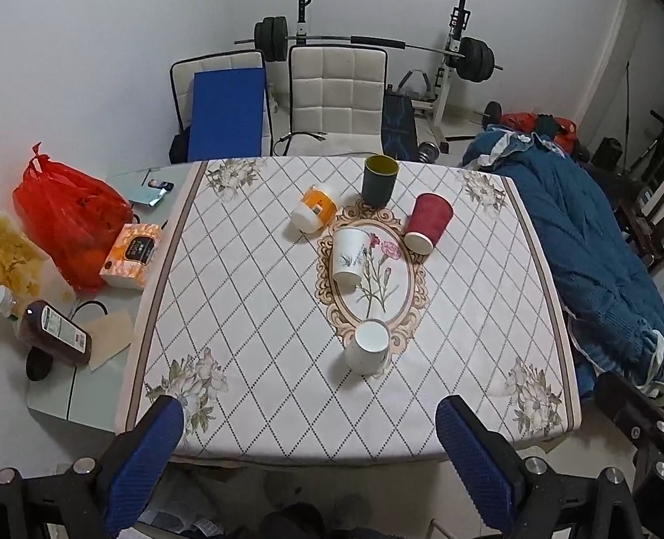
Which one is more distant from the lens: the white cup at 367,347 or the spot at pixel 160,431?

the white cup at 367,347

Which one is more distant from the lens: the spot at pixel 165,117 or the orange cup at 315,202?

the spot at pixel 165,117

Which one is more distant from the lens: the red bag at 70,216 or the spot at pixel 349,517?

the spot at pixel 349,517

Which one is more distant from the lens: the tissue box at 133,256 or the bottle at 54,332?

the tissue box

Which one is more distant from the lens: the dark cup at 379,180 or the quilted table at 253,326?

the dark cup

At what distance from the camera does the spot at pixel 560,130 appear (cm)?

201.1 cm

